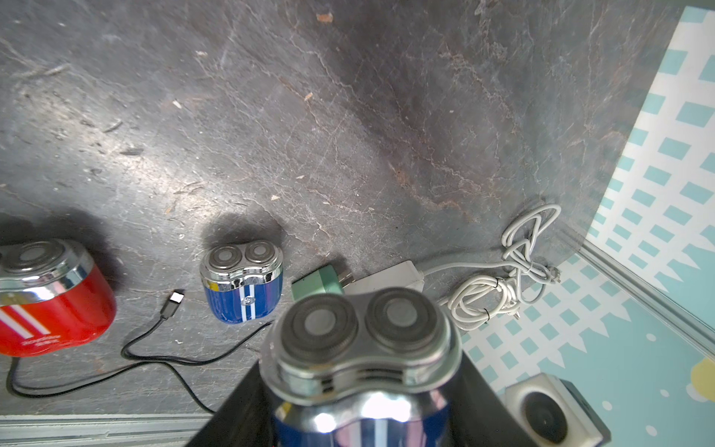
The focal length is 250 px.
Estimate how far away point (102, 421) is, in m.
0.255
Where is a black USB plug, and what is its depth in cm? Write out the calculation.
Position in the image: (172, 303)
Edges: (163, 319), (179, 292)
Size in pixels = sqrt((179 - 163)^2 + (319 - 292)^2) = 31 px
Physical size ≈ 2.5 cm
Distance from the camera = focal length * physical size / size in pixels = 250 * 2.5 / 31 = 20.2 cm
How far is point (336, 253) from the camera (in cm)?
25.1
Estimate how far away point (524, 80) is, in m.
0.220
